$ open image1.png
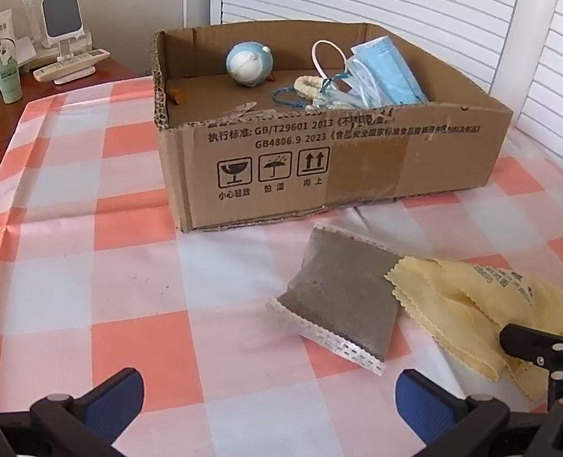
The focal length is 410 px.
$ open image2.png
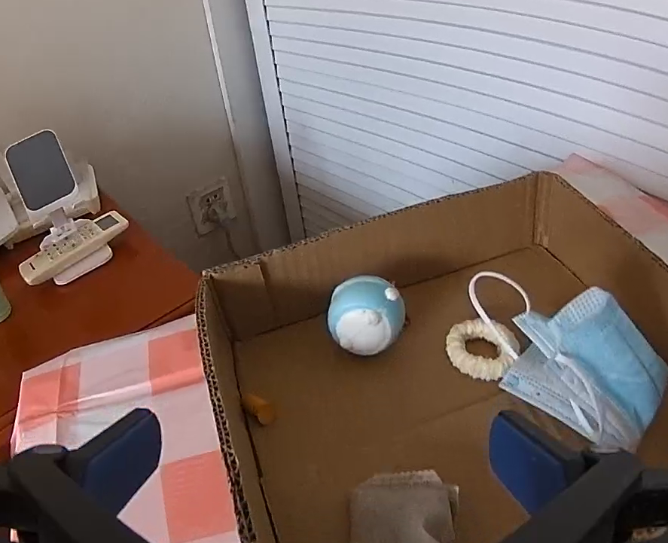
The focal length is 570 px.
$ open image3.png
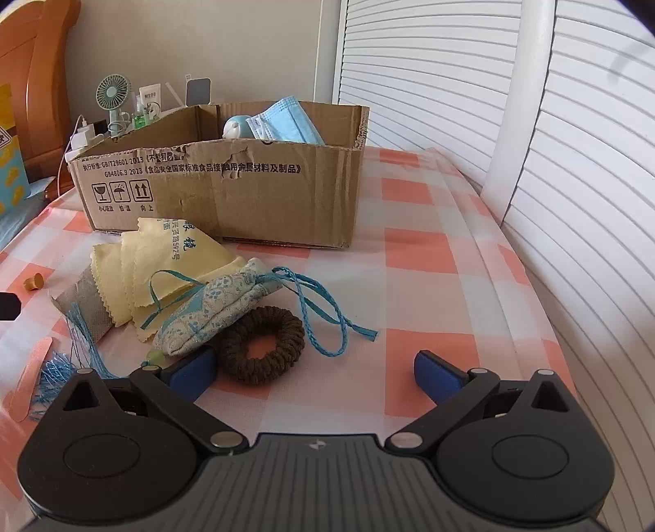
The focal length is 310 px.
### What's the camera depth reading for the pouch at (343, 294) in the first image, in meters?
0.206 meters

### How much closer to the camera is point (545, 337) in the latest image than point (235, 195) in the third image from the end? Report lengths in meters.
0.079 meters

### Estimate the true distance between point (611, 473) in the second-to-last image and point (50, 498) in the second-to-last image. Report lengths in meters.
0.088 meters

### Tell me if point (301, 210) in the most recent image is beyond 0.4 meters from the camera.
no

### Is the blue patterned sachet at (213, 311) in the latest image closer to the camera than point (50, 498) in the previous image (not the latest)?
no

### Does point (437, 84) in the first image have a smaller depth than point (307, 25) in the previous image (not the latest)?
yes

